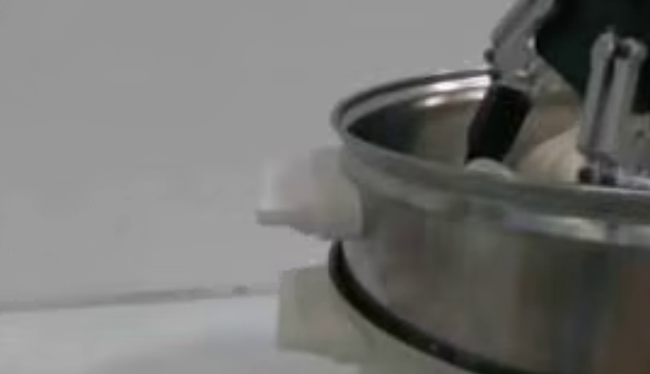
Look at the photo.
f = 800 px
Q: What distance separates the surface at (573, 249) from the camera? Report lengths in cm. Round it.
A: The surface at (573, 249) appears at a camera distance of 26cm.
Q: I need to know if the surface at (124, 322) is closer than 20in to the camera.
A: Nope.
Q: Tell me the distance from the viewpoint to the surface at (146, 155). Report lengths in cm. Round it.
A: The surface at (146, 155) sits 70cm from the camera.
